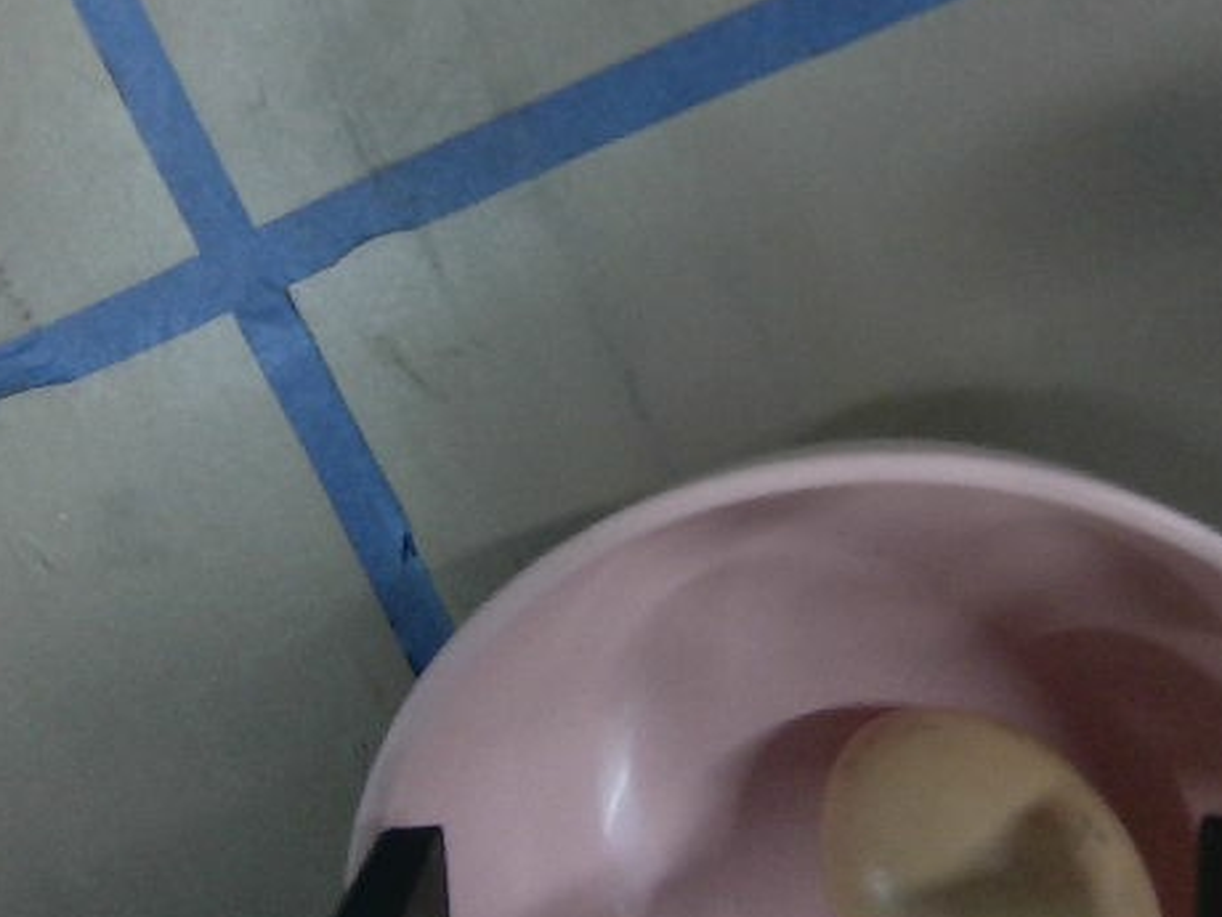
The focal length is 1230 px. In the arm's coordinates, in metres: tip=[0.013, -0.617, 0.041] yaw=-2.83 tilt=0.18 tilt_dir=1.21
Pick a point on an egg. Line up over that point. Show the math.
Egg: at (994, 875)
Spot straight below the gripper: (819, 726)
Offset right in the image ≈ 0.024 m
Offset up in the image ≈ -0.007 m
Image right, in the arm's axes = (cos(yaw), sin(yaw)) = (cos(-2.83), sin(-2.83)) = (-0.952, -0.307)
Image up, in the arm's axes = (-sin(yaw), cos(yaw)) = (0.307, -0.952)
Move = offset right * image right + offset up * image up = 0.024 * (-0.952, -0.307) + (-0.007) * (0.307, -0.952) = (-0.025, -0.001) m
Target = tip + move = (0.013, -0.617) + (-0.025, -0.001) = (-0.012, -0.618) m
Length of the move = sqrt((-0.025)^2 + (-0.001)^2) = 0.025 m
Lined up to begin with (within 0.02 m)? 0.025 >= 0.02, so no
